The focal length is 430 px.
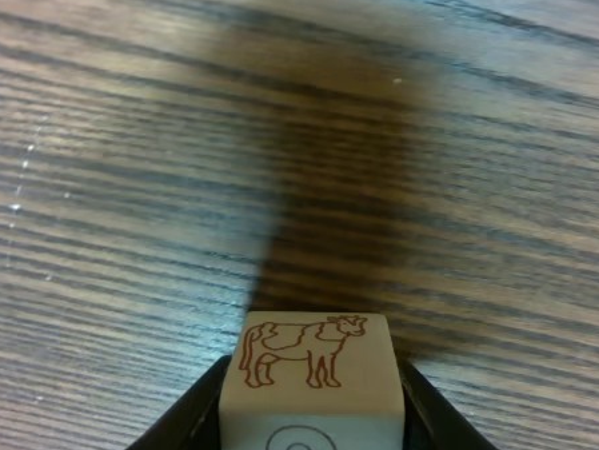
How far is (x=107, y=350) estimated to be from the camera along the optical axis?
11.0 centimetres

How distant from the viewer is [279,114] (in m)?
0.086

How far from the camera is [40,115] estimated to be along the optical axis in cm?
9.2

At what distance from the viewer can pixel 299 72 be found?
0.083 meters

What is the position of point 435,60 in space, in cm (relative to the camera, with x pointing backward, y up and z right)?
(-7.9, 3.0, 2.5)

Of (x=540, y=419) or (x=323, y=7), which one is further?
(x=540, y=419)

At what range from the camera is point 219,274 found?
9.9 cm

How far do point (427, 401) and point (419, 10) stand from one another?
0.068 metres

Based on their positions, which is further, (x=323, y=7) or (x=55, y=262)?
(x=55, y=262)

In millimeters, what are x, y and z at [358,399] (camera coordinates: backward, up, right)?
(-74, -30, 10)

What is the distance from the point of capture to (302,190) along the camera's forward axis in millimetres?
90

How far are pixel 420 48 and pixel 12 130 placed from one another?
0.283ft

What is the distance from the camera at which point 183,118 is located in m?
0.089

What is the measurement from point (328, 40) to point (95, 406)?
109mm

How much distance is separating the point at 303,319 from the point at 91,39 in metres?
0.071

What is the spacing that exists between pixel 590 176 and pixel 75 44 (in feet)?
0.344

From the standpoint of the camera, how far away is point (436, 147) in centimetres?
8.4

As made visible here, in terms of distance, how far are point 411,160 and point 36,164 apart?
0.265 ft

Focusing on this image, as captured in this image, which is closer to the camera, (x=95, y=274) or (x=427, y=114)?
(x=427, y=114)

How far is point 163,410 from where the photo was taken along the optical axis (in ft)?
0.374

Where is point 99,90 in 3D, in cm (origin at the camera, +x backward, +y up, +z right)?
(-8.9, 2.7, -4.1)
